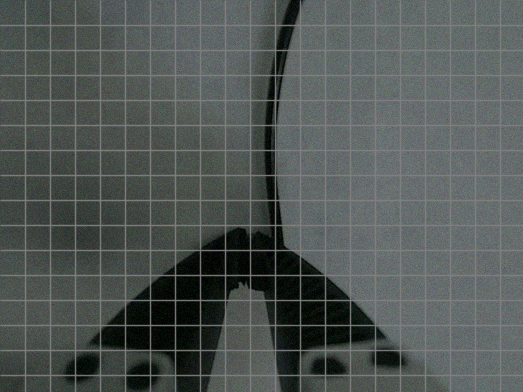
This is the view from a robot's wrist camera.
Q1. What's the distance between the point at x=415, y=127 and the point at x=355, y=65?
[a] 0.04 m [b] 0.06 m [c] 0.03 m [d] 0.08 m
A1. c

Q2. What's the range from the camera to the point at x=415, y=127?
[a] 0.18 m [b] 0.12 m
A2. b

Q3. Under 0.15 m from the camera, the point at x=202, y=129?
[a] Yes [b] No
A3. a

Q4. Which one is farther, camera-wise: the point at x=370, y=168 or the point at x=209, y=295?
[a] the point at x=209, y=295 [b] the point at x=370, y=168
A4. b

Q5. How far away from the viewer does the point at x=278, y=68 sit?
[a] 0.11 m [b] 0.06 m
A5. a

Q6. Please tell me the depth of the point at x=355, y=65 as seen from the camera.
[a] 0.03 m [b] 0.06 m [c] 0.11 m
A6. c

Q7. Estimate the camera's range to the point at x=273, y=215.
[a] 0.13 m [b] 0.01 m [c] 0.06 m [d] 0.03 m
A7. a

